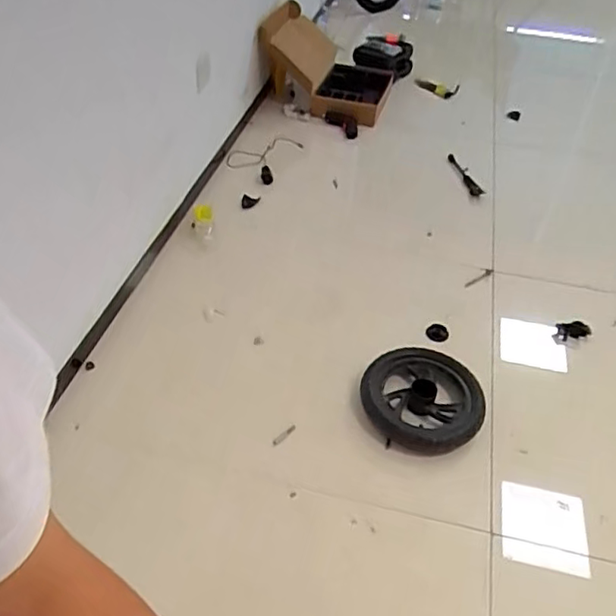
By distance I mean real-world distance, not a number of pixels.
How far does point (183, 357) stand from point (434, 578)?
0.73 meters

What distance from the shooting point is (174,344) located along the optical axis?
1.43 meters

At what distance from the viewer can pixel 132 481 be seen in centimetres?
118.9

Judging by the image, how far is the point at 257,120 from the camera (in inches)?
94.58

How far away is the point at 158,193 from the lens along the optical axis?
1.50 meters

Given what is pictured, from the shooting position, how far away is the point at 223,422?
128.2cm

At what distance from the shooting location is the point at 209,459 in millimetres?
1229

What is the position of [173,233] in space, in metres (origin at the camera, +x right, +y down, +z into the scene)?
(-0.397, -0.220, 1.754)

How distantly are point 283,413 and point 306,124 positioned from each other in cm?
132.9

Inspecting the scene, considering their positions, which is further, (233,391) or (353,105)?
(353,105)

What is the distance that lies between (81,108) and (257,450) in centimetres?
84.1

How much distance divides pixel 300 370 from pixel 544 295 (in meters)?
0.83

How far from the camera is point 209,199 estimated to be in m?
1.96

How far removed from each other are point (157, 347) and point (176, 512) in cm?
41.9

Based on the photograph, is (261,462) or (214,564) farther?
(261,462)

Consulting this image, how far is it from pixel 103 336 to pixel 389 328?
0.70 meters

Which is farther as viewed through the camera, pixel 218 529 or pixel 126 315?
pixel 126 315

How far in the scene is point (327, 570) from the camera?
3.541 feet

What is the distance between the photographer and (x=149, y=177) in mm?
1460

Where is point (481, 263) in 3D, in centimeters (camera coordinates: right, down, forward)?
(49.0, -12.5, 168.1)

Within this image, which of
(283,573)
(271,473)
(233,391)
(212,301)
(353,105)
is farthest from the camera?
(353,105)

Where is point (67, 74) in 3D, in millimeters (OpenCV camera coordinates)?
(-525, -510, 1300)

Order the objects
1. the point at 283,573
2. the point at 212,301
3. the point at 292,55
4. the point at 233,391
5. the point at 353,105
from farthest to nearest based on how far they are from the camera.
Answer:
1. the point at 292,55
2. the point at 353,105
3. the point at 212,301
4. the point at 233,391
5. the point at 283,573
